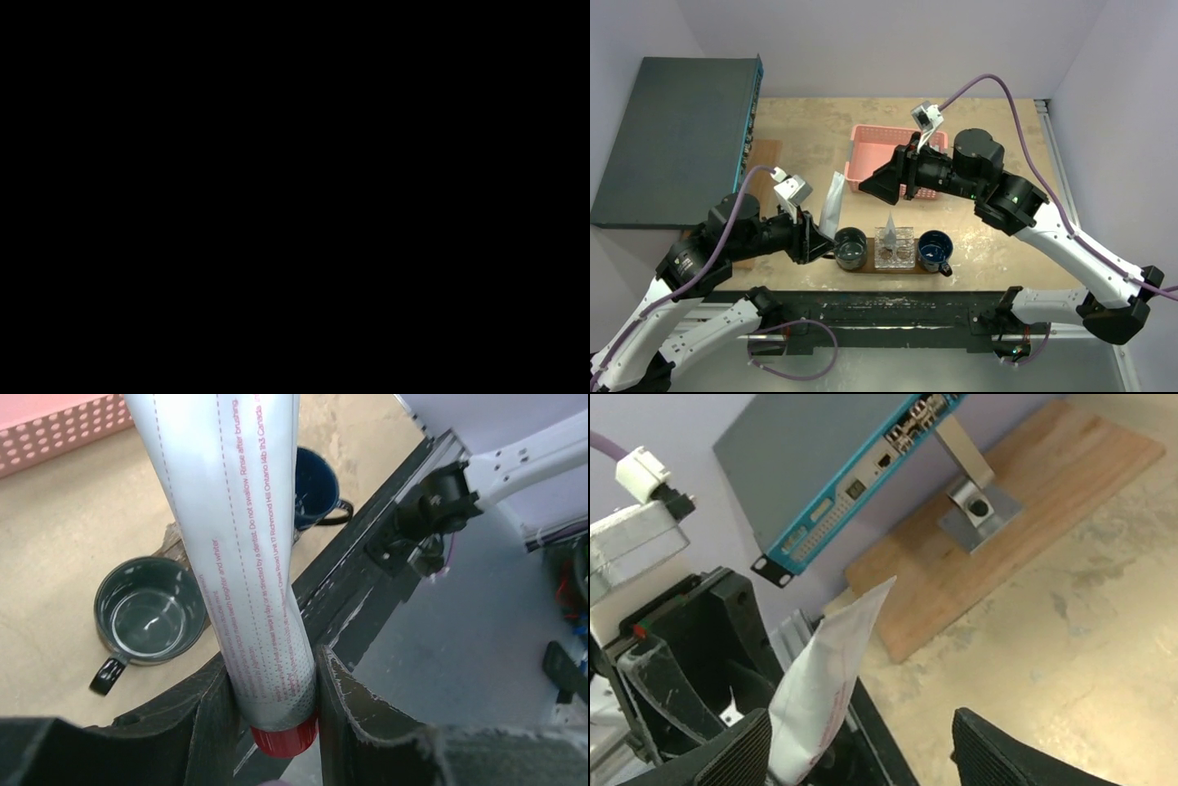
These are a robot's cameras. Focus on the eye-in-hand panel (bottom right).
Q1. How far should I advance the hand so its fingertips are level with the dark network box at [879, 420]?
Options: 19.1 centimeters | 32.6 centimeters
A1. 32.6 centimeters

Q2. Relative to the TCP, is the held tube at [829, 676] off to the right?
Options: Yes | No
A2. No

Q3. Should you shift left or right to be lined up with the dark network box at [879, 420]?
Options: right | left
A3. right

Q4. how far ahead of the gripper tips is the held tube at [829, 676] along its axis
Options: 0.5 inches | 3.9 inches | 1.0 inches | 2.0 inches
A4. 2.0 inches

